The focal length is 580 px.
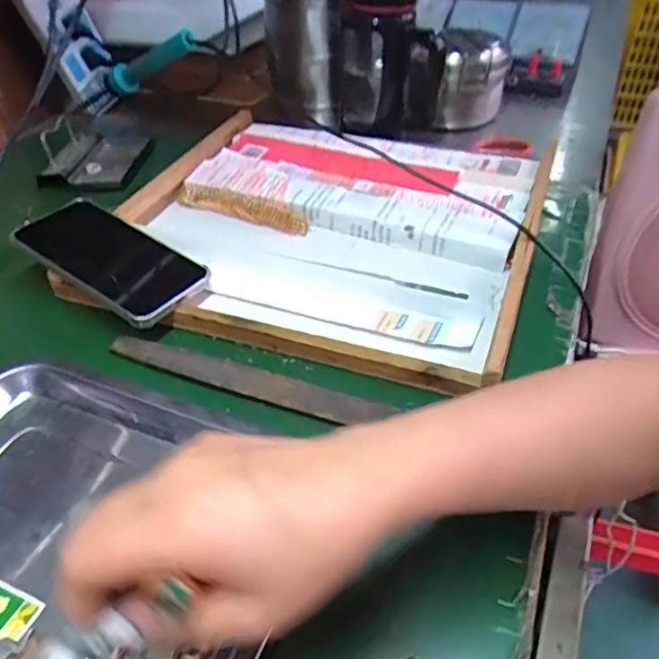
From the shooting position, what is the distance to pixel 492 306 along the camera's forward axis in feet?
1.481

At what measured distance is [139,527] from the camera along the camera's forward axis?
0.187 m

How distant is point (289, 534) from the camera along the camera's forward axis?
0.197 meters

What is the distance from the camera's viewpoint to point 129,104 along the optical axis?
0.826 meters

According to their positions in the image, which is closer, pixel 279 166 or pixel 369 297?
pixel 369 297

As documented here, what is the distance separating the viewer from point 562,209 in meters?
0.590

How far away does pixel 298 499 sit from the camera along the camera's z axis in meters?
0.204

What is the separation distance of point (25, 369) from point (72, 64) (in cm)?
54.5

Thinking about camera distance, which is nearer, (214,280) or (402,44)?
(214,280)

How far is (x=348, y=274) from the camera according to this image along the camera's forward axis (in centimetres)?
46.2

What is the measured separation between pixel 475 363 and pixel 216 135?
43.0 centimetres

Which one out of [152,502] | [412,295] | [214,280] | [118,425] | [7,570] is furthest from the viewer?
[214,280]

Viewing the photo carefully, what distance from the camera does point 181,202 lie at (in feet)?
1.940

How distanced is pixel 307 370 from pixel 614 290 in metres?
0.545

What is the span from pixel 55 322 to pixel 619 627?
1.037 meters

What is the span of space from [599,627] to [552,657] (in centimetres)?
85.1

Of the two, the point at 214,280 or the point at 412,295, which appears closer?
the point at 412,295

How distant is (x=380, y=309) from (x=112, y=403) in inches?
8.14

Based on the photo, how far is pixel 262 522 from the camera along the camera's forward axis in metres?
0.195

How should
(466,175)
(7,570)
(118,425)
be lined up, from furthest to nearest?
(466,175) > (118,425) > (7,570)

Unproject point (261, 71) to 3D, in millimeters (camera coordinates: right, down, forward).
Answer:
(-95, -357, 795)

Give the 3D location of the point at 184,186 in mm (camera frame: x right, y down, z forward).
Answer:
(-152, -149, 599)

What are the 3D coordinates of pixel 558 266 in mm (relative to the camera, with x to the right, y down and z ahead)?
(192, -53, 482)
